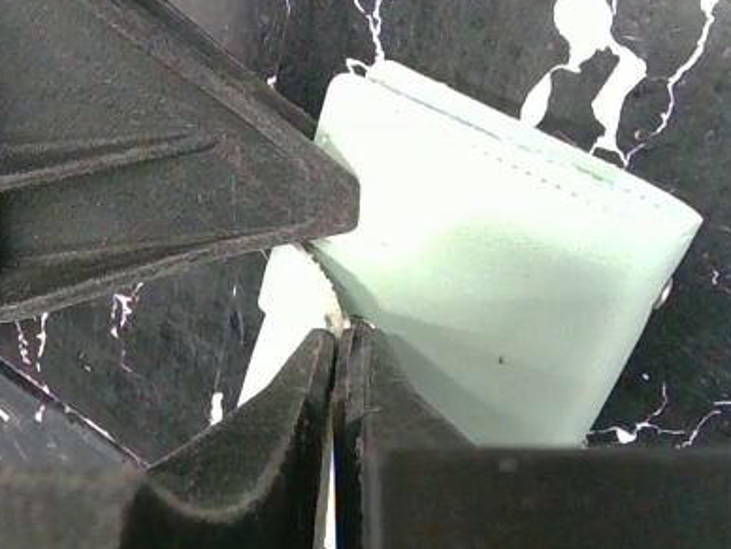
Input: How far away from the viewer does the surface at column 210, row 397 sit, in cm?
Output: 22.2 cm
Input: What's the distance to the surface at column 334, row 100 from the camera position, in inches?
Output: 5.9 in
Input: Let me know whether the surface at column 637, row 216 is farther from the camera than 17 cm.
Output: No
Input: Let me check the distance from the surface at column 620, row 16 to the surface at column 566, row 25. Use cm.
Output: 1.0 cm
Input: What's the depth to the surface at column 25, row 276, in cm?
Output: 13.3 cm
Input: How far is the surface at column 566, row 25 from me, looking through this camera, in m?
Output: 0.139 m
